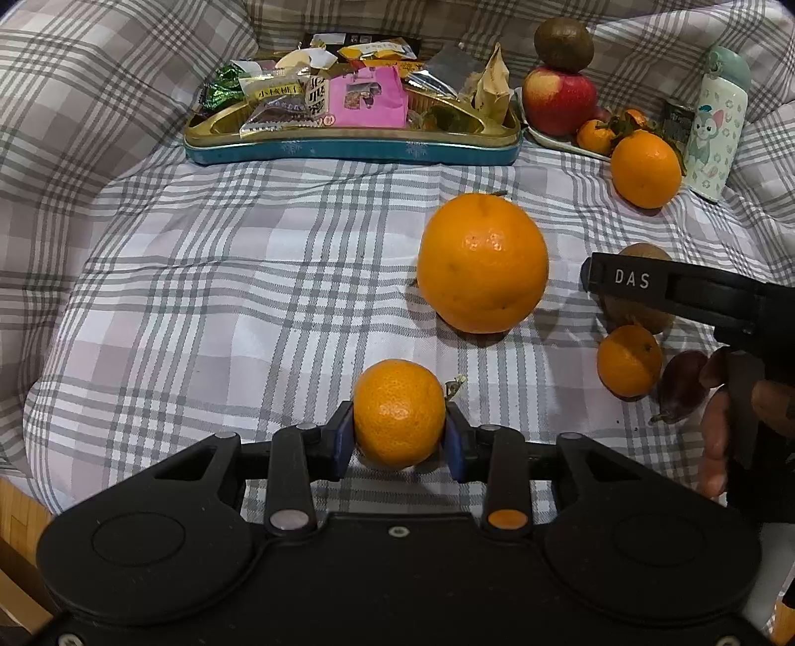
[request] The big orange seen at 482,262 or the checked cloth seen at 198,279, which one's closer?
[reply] The big orange
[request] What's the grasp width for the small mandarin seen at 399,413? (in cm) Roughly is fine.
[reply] Around 3 cm
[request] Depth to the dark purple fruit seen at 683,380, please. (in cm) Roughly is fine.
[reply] Around 16 cm
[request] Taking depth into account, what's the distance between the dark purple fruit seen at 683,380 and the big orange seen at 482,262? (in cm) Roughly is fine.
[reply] Around 14 cm
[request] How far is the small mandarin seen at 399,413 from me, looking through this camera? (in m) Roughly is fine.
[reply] Around 0.12 m
